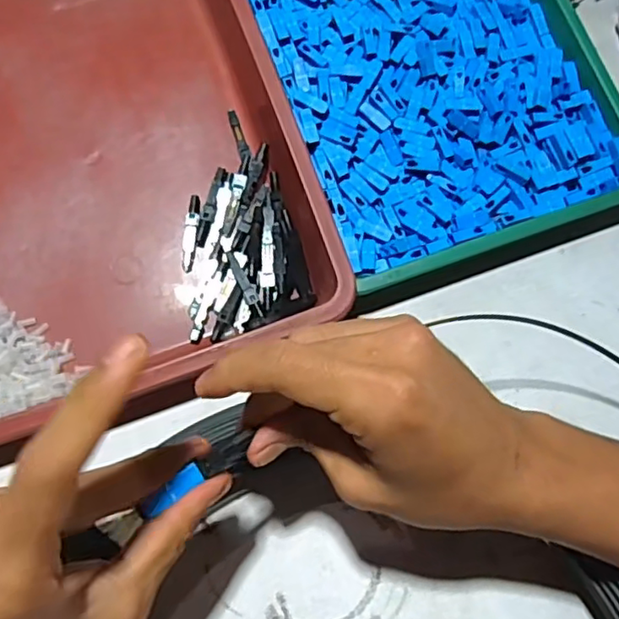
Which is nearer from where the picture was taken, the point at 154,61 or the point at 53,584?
the point at 53,584

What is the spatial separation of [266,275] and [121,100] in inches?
6.85

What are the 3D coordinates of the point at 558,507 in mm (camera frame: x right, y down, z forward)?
(95, 75, 233)

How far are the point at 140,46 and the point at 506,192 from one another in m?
0.289

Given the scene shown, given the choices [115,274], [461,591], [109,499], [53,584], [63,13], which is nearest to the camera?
[53,584]

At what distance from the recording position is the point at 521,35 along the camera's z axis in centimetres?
45.1

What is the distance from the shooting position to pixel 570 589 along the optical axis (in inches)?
11.76

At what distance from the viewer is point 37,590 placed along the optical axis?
0.187 meters

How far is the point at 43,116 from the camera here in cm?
43.9

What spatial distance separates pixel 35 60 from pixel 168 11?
10.4cm

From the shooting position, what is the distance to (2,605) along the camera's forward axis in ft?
0.597

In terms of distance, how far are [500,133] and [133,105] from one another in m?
0.266

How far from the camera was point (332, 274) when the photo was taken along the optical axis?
1.247 ft

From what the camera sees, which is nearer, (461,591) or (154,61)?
(461,591)

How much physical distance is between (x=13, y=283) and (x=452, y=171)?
30.6cm

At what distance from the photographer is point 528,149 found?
429mm

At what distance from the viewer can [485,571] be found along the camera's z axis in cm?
31.1

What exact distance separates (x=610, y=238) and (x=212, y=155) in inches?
11.26

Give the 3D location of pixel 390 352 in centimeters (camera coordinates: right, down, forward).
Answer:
(3.0, 1.5, 22.3)

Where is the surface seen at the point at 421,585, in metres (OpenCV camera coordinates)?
(0.057, 0.138, 0.309)

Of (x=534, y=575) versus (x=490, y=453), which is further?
(x=534, y=575)

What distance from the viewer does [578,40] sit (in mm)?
429

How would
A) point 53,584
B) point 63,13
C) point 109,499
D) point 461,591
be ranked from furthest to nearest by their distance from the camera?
point 63,13 → point 461,591 → point 109,499 → point 53,584
